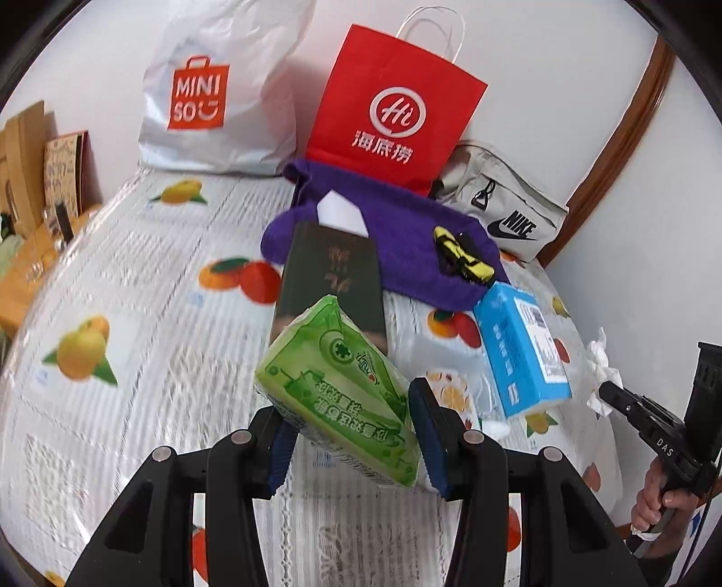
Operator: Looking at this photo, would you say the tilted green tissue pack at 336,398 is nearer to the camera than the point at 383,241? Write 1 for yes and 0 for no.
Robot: 1
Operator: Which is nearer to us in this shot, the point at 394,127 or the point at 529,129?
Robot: point at 394,127
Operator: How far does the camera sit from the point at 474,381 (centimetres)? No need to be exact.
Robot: 28
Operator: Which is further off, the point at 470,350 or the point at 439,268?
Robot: point at 439,268
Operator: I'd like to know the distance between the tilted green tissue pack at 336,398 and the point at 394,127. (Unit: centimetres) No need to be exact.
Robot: 42
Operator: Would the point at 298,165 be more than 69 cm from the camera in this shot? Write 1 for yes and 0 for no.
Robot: 0
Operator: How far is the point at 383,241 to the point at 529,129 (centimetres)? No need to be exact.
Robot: 49
